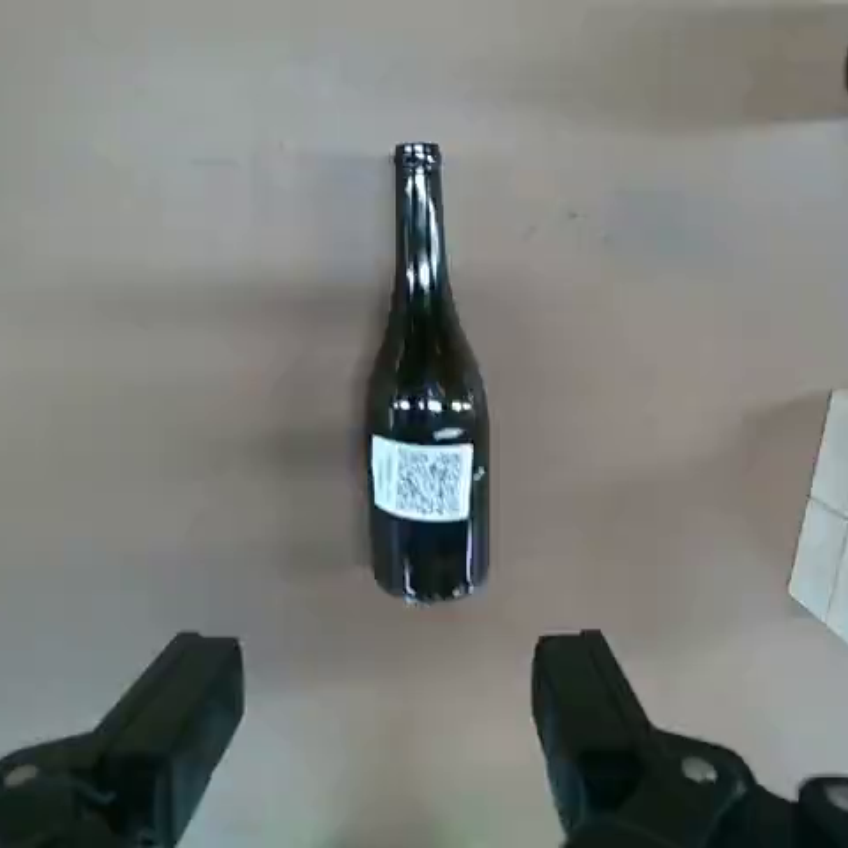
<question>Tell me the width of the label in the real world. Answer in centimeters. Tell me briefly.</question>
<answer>6.4 centimeters or so.</answer>
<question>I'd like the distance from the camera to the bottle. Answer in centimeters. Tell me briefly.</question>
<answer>The bottle sits about 42.9 centimeters away.</answer>
